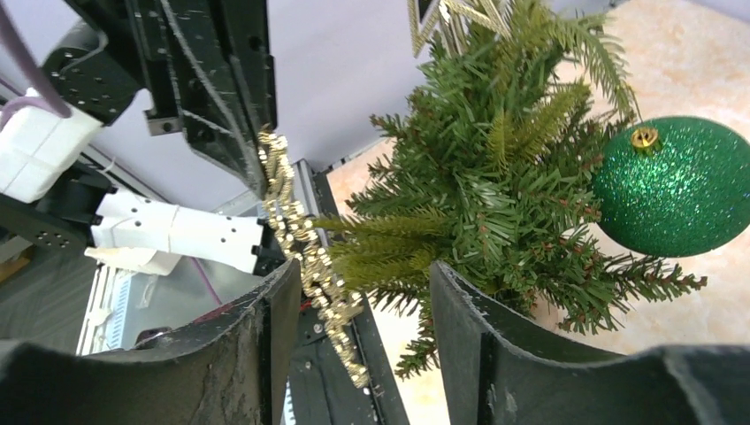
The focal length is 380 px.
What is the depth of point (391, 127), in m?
0.250
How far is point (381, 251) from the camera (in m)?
0.220
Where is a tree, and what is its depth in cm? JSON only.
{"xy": [478, 201], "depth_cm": 22.5}
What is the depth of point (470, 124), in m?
0.212
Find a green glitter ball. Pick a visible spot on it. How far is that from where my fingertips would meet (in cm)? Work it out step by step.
Where the fingertips would meet: at (364, 268), depth ≈ 14.9 cm
Green glitter ball: at (673, 179), depth ≈ 18.2 cm
Ahead = object depth − fingertip depth = 18.2 − 14.9 = 3.3 cm
Right of the fingertips ≈ 14.7 cm
Down from the fingertips ≈ -3.8 cm
Total distance = √(ahead² + right² + down²) = √(3.3² + 14.7² + (-3.8)²) = 15.5 cm
